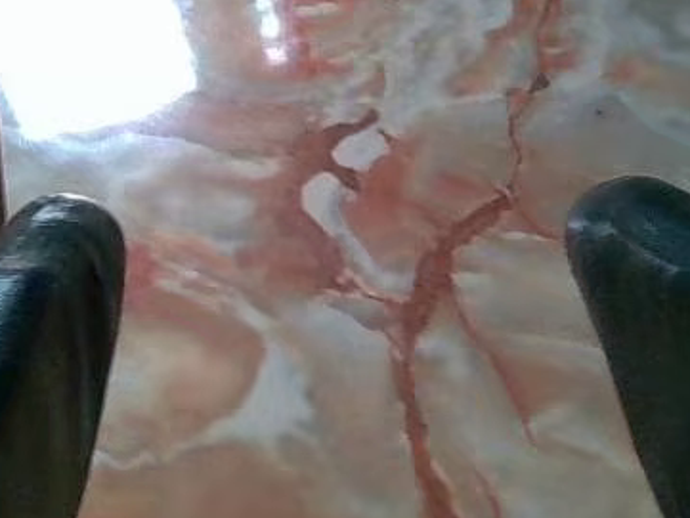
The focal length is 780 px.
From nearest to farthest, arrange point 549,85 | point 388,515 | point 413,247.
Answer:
point 388,515 < point 413,247 < point 549,85

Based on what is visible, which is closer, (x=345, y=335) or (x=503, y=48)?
(x=345, y=335)

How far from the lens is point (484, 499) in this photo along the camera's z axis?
27.4 centimetres

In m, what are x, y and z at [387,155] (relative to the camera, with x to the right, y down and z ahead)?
(0.019, -0.049, 0.364)

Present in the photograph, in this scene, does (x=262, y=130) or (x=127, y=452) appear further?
(x=262, y=130)

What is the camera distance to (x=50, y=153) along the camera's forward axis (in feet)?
1.221

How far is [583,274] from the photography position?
103 mm

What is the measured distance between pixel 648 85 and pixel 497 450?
0.207 metres

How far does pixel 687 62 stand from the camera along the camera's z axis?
0.392 m

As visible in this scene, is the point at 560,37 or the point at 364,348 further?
the point at 560,37

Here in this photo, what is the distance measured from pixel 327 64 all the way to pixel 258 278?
135 millimetres

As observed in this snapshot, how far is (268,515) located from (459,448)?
0.234ft

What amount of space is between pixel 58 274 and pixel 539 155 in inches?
12.22

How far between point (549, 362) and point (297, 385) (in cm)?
9.6

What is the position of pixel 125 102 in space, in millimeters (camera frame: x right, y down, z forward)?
(-115, -82, 391)

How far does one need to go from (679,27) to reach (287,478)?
1.008ft

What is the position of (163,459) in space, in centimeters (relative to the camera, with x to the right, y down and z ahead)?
(-6.7, 7.3, 28.5)

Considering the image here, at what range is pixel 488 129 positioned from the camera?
0.371 meters

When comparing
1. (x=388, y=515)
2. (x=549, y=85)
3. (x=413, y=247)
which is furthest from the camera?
(x=549, y=85)

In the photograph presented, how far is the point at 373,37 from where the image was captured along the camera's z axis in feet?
1.350

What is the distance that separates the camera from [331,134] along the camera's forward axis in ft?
1.224

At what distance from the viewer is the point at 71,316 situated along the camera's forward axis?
79mm

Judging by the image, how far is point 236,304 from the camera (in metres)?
0.321
